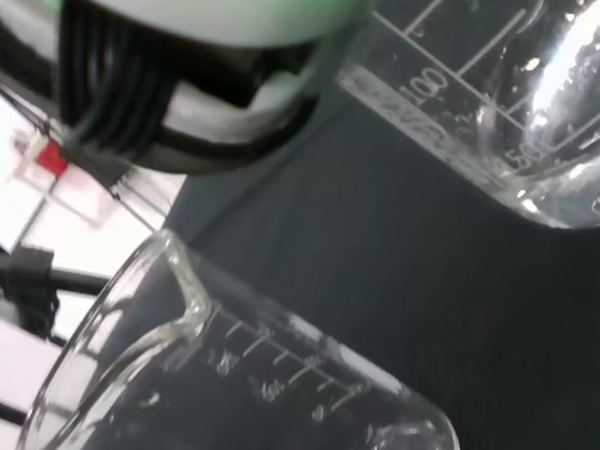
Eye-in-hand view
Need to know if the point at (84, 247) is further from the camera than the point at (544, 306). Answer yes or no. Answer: Yes.
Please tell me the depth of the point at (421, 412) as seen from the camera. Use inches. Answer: 9.1 inches.
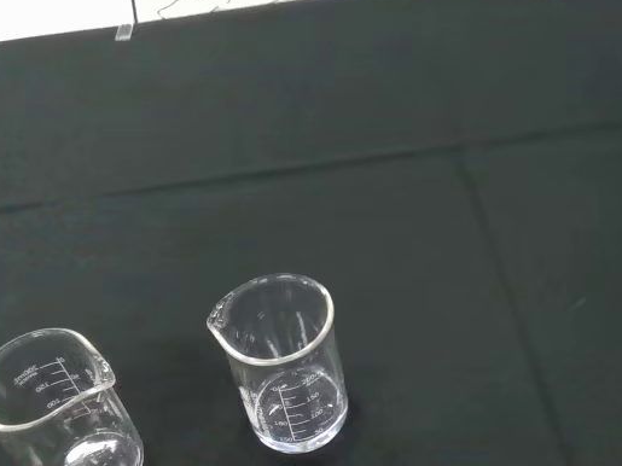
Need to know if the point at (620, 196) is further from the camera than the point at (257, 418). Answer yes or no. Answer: Yes.
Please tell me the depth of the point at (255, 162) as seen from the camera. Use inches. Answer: 26.8 inches.
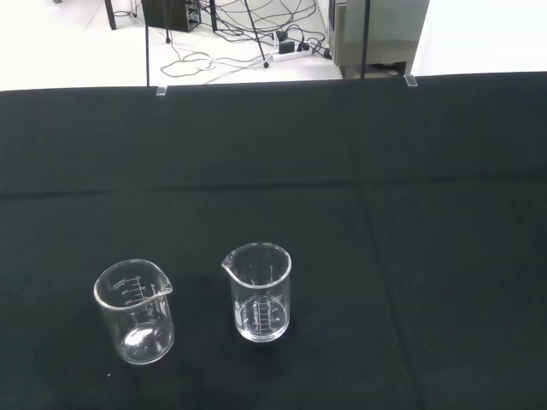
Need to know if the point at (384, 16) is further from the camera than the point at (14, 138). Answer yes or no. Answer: Yes.
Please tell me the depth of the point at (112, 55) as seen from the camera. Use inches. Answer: 103.5 inches.
